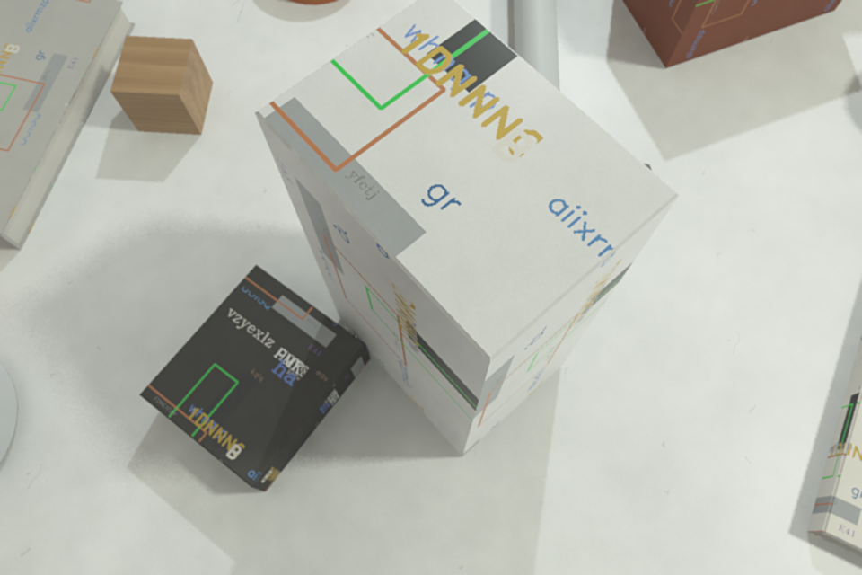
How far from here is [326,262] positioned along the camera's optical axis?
0.259 metres

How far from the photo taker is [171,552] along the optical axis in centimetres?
30.8

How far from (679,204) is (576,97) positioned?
87 mm

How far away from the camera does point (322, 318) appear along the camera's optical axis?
318 mm

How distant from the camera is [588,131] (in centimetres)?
18.0

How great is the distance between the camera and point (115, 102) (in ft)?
1.299

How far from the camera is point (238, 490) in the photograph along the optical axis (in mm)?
317

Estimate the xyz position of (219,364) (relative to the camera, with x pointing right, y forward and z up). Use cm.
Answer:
(-9.7, 31.0, -3.5)

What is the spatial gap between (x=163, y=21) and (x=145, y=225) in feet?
0.460

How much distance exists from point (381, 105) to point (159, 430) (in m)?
0.221

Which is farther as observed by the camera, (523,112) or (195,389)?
(195,389)

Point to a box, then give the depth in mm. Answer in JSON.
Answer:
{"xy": [459, 210], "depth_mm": 172}

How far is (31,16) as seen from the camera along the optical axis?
1.297 feet

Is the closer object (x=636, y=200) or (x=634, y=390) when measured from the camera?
(x=636, y=200)

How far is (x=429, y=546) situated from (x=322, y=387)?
87mm

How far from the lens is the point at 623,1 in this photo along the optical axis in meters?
0.419

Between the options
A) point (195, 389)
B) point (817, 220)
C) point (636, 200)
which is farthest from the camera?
point (817, 220)

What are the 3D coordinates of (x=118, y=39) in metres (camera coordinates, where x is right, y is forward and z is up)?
(-0.187, 0.406, 0.149)
